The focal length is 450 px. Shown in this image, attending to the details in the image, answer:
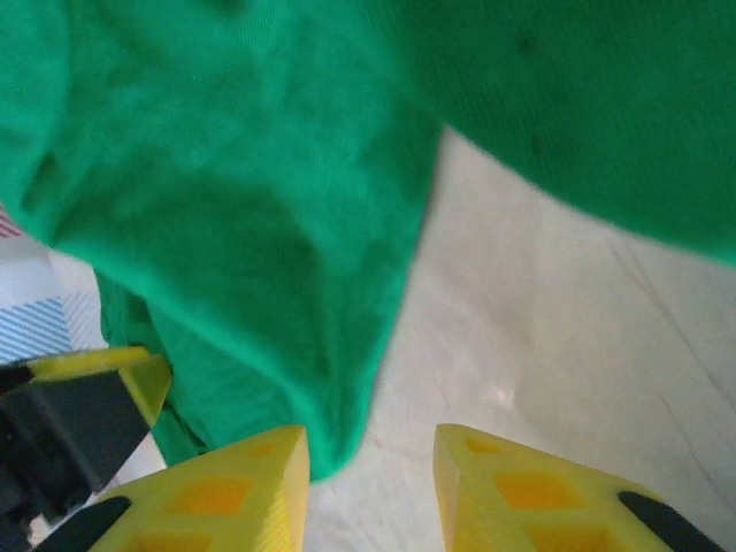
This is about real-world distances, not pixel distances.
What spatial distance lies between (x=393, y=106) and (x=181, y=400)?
0.194 metres

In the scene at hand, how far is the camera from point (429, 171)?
9.8cm

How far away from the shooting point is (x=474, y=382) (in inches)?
4.05

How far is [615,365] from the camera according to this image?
0.079m

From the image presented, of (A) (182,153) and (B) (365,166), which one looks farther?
(A) (182,153)

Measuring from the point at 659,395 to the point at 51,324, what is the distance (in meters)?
0.709

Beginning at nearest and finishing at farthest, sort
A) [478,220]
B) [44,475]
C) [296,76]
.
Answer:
[478,220], [296,76], [44,475]

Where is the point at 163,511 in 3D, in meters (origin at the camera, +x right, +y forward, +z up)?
(-0.027, 0.061, -0.032)

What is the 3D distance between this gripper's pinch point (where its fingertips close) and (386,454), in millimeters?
44

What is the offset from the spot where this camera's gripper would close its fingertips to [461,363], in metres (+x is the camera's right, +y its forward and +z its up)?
(0.021, 0.012, 0.015)

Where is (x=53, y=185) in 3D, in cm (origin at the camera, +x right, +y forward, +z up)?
(-8.4, 12.2, 2.5)

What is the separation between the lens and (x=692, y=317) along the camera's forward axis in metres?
0.069

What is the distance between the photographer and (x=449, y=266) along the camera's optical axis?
101 mm

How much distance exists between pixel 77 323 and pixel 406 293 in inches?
19.98

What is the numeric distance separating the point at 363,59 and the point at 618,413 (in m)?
0.088

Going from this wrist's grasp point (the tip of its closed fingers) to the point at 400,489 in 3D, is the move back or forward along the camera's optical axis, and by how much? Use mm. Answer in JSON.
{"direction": "forward", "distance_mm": 39}

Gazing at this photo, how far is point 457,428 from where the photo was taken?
0.282 feet

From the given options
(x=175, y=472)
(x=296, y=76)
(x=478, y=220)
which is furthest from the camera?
(x=296, y=76)

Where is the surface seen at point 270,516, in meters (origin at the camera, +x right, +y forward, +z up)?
(-0.013, 0.064, -0.034)

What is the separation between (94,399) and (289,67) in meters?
0.186

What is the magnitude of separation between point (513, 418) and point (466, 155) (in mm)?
56

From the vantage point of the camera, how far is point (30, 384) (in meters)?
0.204

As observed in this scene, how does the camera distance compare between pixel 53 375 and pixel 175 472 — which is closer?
pixel 175 472

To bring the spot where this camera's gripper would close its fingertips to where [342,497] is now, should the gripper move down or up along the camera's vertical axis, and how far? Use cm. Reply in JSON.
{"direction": "down", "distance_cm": 4.2}

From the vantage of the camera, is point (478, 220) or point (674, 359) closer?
point (674, 359)

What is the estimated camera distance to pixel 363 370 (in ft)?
0.409

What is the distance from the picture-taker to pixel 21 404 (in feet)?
0.652
